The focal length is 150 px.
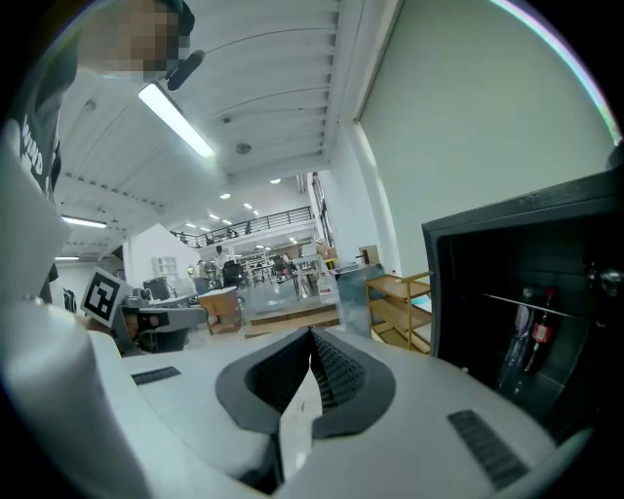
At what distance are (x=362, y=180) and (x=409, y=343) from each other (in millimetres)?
1597

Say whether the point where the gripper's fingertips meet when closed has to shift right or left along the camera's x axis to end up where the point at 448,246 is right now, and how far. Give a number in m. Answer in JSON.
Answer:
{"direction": "right", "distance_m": 0.278}

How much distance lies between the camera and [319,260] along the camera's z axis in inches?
112.09

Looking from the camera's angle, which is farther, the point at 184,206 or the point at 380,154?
the point at 184,206

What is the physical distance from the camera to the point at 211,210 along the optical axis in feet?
14.524

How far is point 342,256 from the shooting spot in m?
3.353

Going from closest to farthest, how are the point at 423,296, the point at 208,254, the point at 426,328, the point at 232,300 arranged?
the point at 426,328, the point at 423,296, the point at 232,300, the point at 208,254

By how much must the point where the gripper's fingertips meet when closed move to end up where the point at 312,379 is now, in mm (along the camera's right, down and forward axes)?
(6, 1059, 950)

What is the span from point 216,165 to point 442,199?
3.006 m

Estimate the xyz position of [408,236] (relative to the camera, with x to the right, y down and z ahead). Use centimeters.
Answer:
(90.2, -15.9, 124.4)

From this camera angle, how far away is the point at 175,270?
4003 millimetres

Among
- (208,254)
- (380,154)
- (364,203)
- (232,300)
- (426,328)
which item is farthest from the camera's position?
(208,254)

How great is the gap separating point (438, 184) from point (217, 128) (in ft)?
8.093

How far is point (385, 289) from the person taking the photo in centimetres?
100.4

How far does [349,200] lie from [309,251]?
1.486m

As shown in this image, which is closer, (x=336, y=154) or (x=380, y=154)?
(x=380, y=154)

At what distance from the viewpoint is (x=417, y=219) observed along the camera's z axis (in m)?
1.069

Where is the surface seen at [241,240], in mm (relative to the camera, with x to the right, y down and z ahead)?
(-2303, -417, 4471)

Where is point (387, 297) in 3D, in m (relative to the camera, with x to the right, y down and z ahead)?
(0.772, 0.461, 1.387)

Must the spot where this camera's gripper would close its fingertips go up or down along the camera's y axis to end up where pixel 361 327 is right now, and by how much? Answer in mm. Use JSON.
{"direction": "down", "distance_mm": 752}

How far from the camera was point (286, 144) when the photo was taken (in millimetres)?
2117

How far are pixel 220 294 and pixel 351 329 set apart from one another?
211.5 centimetres

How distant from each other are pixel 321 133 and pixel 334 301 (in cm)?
279.4

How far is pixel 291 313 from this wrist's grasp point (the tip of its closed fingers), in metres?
2.374

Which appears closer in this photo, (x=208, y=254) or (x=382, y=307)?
(x=382, y=307)

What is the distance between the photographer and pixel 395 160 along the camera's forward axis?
3.667 ft

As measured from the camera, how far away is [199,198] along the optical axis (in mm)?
2526
